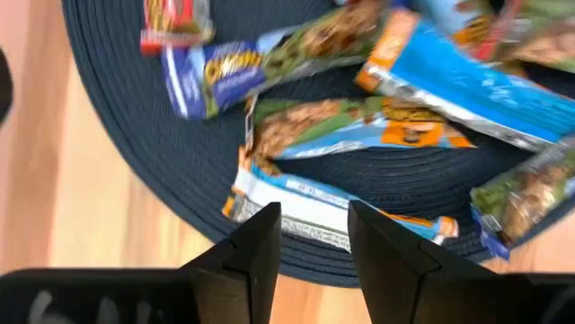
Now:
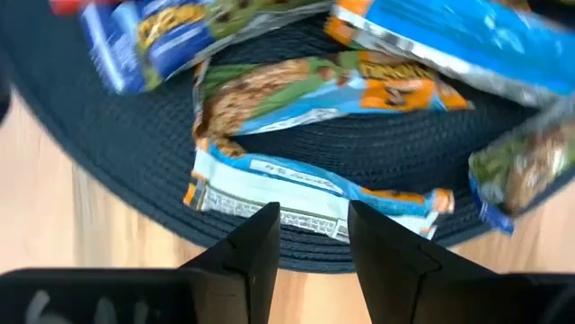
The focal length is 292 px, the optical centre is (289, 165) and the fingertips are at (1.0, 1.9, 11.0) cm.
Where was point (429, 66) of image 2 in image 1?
[439, 112]
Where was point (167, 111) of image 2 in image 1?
[218, 135]
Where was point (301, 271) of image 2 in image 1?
[319, 283]
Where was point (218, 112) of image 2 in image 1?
[265, 138]
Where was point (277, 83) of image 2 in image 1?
[314, 118]
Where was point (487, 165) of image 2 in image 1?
[487, 197]
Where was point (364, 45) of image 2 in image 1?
[387, 93]
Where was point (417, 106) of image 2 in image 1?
[428, 144]
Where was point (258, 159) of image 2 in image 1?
[292, 180]
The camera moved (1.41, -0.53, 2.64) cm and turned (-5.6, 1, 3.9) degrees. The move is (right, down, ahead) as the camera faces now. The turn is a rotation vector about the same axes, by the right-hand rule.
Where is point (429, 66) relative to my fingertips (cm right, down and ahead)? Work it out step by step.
In image 1: (439, 112)
Lens distortion: small
Corrected for the turn = (439, 112) rotated by (5.6, -1, -3.9) degrees = (431, 72)
Parallax in y = 72 - 66 = 6 px, too small to triangulate
Depth ~ 12.3 cm
Right of the camera = (x - centre x) * depth / focal length = (429 - 289) * 12.3 / 292 = 5.9 cm
Down from the camera = (y - centre y) * depth / focal length = (66 - 165) * 12.3 / 292 = -4.2 cm
Offset = (right, down, depth) - fingertips = (5.9, -4.2, 12.3) - (1.0, 1.9, 11.0) = (4.9, -6.1, 1.3) cm
If I closed now, would that point be between the fingertips? no
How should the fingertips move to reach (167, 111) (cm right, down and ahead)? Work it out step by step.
In image 1: (218, 135)
Lens distortion: small
Corrected for the turn = (218, 135) rotated by (5.6, -1, -3.9) degrees = (209, 111)
Parallax in x = 209 - 167 = 42 px
Pixels from centre = 209 - 289 = -80 px
Depth = (focal length * move right - pixels from centre * move ahead) / parallax = (292 * 1.41 - (-80) * 2.64) / 42 = (411.72 - (-211.2)) / 42 = 622.92 / 42 = 14.8 cm
Right of the camera = (x - centre x) * depth / focal length = (167 - 289) * 14.8 / 292 = -6.2 cm
Down from the camera = (y - centre y) * depth / focal length = (111 - 165) * 14.8 / 292 = -2.7 cm
Offset = (right, down, depth) - fingertips = (-6.2, -2.7, 14.8) - (1.0, 1.9, 11.0) = (-7.2, -4.6, 3.8) cm
If I closed now, would that point be between the fingertips? no
